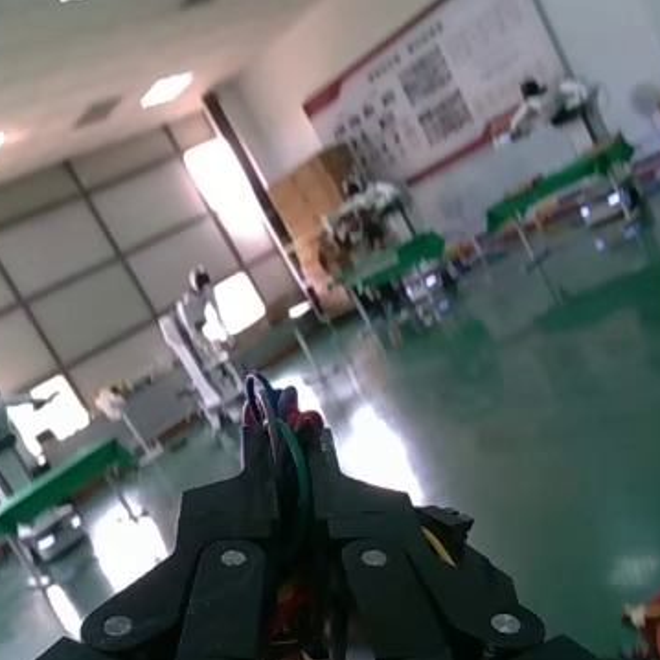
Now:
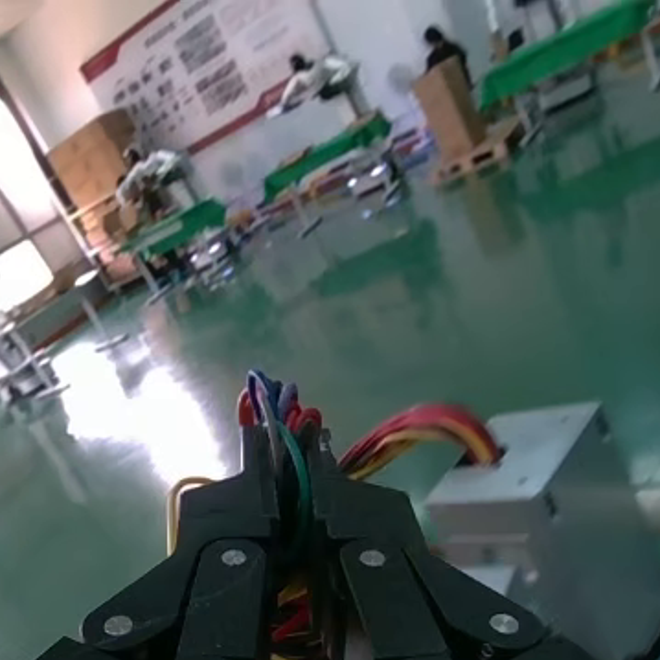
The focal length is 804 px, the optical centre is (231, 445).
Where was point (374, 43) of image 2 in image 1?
[615, 63]
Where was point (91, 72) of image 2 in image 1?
[313, 109]
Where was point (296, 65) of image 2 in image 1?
[528, 91]
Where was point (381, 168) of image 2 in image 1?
[618, 195]
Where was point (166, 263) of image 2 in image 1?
[380, 296]
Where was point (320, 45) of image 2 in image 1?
[555, 69]
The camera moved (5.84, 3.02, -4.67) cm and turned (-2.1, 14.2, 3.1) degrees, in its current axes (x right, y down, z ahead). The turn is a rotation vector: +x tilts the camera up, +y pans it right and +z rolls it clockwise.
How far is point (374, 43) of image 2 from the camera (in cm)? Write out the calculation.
Same point in image 1: (615, 63)
Lens distortion: small
Without the rotation = (615, 63) rotated by (2.1, -14.2, -3.1) degrees = (377, 44)
Disparity in x = 377 - 374 = 3 px, too small to triangulate
Depth ~ 803.9 cm
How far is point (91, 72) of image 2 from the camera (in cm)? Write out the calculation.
Same point in image 1: (313, 109)
Lens distortion: small
Without the rotation = (313, 109) rotated by (2.1, -14.2, -3.1) degrees = (93, 72)
Disparity in x = 93 - 91 = 2 px, too small to triangulate
Depth ~ 918.2 cm
